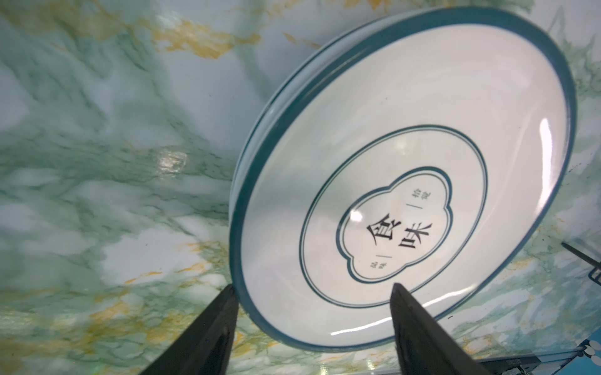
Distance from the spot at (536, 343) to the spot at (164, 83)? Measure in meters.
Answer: 0.664m.
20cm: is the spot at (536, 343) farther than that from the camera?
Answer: Yes.
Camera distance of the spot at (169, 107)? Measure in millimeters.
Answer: 88mm.
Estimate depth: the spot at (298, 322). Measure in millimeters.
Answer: 128mm.
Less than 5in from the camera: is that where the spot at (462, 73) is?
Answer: Yes.
